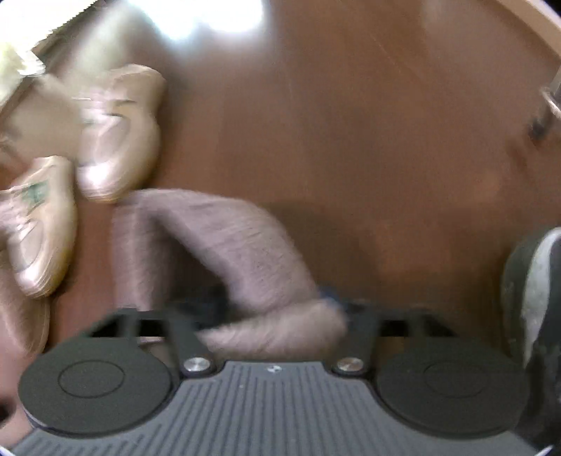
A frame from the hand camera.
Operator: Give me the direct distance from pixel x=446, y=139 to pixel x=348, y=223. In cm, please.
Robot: 14.9 centimetres.
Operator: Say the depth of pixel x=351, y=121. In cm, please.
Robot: 24.9 centimetres.
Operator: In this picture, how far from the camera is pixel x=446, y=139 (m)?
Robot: 0.221 metres.
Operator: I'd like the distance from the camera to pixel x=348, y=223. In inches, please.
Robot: 8.4 inches.
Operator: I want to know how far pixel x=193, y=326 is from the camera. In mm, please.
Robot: 79 millimetres.
